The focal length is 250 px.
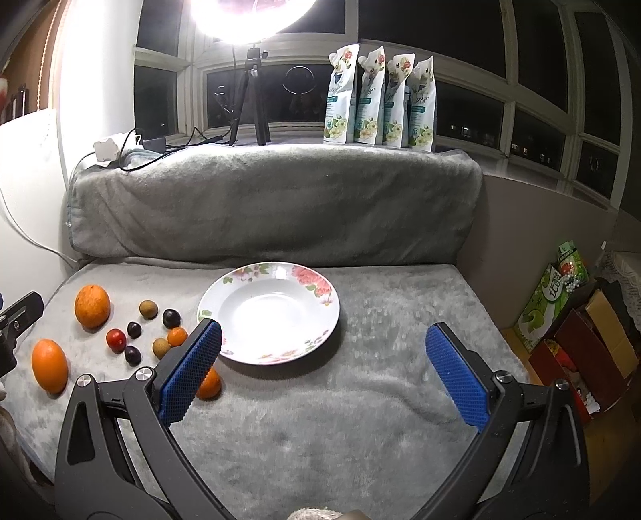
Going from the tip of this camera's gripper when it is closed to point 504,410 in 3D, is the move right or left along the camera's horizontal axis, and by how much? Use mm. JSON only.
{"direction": "right", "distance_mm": 53}

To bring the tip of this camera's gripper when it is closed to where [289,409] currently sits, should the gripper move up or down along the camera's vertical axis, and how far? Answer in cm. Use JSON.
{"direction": "down", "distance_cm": 11.8}

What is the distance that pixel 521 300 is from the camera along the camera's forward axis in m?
0.520

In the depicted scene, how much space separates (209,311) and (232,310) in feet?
0.112

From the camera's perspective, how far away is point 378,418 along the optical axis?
19.5 centimetres

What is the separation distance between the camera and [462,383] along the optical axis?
71mm

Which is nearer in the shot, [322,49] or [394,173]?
[394,173]

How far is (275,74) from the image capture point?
2.910 ft

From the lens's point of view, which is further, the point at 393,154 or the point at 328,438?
the point at 393,154

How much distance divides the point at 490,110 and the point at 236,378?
1509 millimetres

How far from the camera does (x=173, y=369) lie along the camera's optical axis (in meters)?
0.068

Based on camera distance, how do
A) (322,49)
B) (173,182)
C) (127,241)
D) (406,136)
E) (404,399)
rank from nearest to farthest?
(404,399), (173,182), (127,241), (406,136), (322,49)

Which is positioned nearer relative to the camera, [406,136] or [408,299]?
[408,299]

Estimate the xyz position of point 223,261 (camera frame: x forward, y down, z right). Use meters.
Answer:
(0.412, 0.015, -0.174)

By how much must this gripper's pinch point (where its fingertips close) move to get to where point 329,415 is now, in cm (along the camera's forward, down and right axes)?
(7.1, 12.1, 0.6)

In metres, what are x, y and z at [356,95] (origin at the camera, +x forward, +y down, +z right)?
(0.460, -0.348, 0.075)

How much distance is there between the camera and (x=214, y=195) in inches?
13.31

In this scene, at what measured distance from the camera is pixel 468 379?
6.7 cm

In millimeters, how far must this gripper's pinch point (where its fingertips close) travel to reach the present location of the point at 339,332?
181

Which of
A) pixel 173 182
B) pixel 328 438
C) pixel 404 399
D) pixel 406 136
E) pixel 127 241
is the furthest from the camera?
pixel 406 136

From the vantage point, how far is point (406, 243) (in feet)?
1.323

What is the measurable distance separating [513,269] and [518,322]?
240 mm

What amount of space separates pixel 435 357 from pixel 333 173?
0.977 ft

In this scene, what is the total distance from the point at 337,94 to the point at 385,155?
0.216 meters

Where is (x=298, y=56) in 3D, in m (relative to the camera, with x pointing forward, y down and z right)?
(0.807, -0.843, -0.101)

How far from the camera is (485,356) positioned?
245 millimetres

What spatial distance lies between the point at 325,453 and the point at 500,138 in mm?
1529
